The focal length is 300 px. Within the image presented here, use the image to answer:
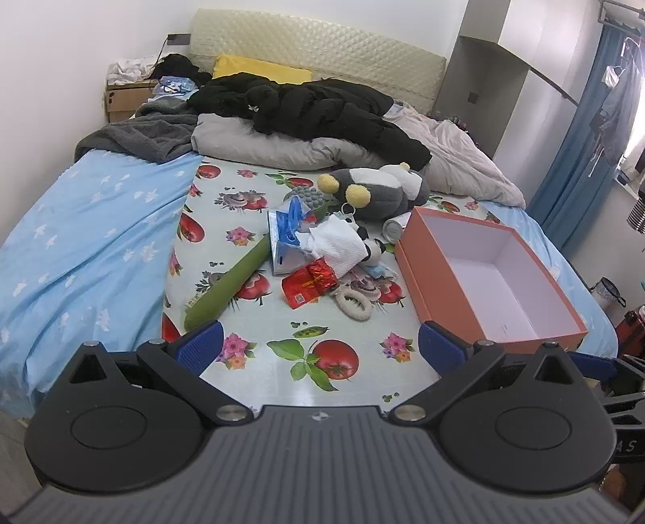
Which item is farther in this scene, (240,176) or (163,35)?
(163,35)

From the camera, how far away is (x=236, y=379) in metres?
0.37

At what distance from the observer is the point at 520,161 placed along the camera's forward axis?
2003mm

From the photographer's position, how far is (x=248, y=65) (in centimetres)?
162.5

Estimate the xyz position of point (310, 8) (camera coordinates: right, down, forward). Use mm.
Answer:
(-82, -1691, 1577)

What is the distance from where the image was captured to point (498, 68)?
5.766 ft

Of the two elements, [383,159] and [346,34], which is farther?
[346,34]

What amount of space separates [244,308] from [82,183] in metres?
0.60

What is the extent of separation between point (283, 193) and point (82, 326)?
55.2cm

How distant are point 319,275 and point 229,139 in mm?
564

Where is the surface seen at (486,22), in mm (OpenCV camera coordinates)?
(1131, -1592, 1382)

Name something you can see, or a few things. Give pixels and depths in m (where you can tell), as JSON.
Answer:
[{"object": "blue tissue pack", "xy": [284, 238], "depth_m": 0.521}, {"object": "long green plush cucumber", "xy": [230, 280], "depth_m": 0.467}, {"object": "white fuzzy ring", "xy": [355, 302]}, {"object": "red foil packet", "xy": [308, 282], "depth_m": 0.515}, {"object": "blue star sheet", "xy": [81, 242], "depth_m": 0.454}, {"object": "empty orange box", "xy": [440, 282], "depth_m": 0.477}]

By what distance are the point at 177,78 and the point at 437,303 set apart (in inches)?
73.12

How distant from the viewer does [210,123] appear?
0.87 metres

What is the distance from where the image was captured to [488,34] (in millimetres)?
1397

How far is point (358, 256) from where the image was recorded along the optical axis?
0.54m

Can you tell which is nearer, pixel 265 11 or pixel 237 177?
pixel 237 177

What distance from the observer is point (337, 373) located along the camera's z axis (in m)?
0.41
